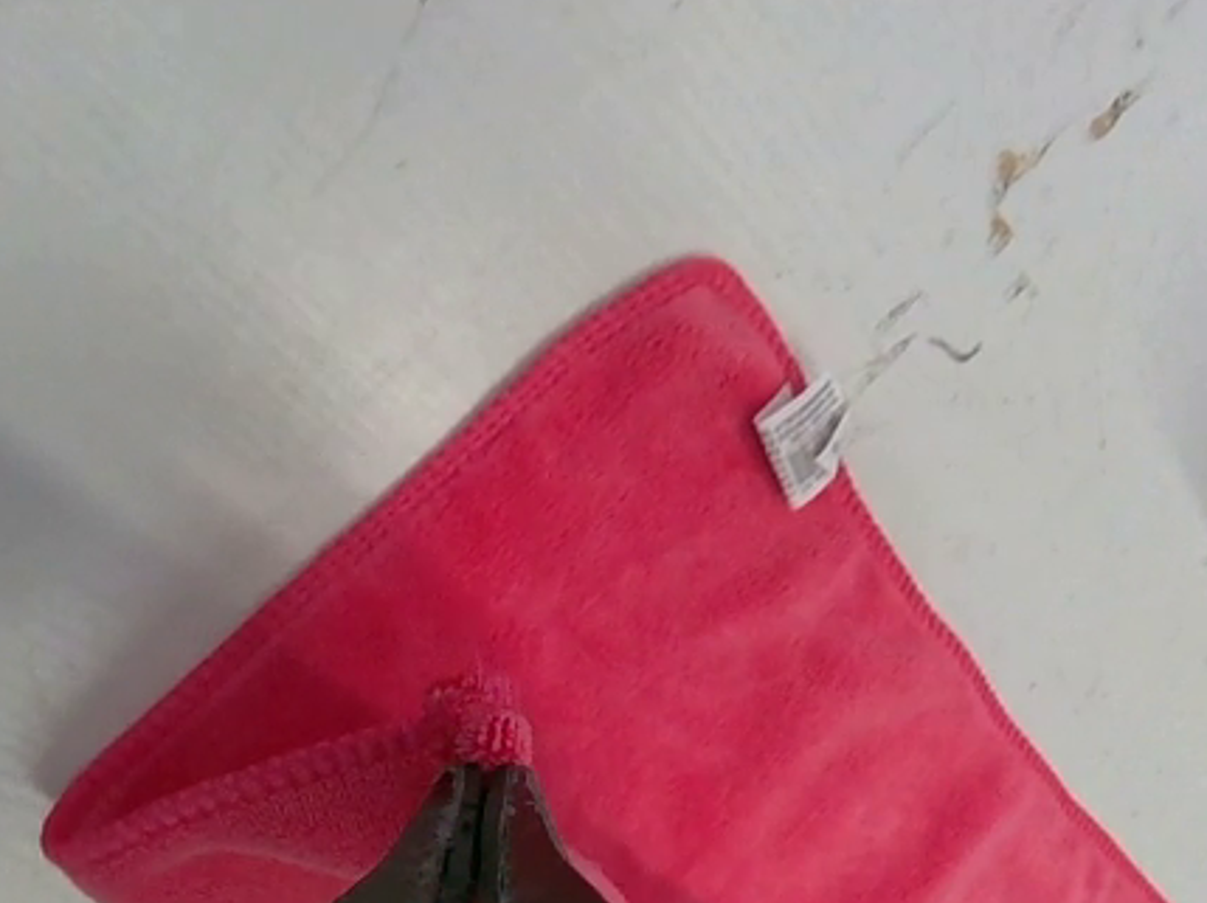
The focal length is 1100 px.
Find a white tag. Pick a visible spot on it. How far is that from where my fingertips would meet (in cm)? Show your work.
Where the fingertips would meet: pixel (492, 781), depth ~ 14.8 cm
White tag: pixel (800, 428), depth ~ 23.5 cm
Ahead = object depth - fingertip depth = 23.5 - 14.8 = 8.7 cm
Right of the fingertips ~ 6.1 cm
Down from the fingertips ~ -6.1 cm
Distance = sqrt(ahead**2 + right**2 + down**2) = sqrt(8.7**2 + 6.1**2 + (-6.1)**2) = 12.3 cm
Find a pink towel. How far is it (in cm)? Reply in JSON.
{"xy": [794, 780], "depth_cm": 27.3}
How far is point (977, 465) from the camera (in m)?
0.271
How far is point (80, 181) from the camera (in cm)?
17.3
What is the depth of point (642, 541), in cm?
23.5
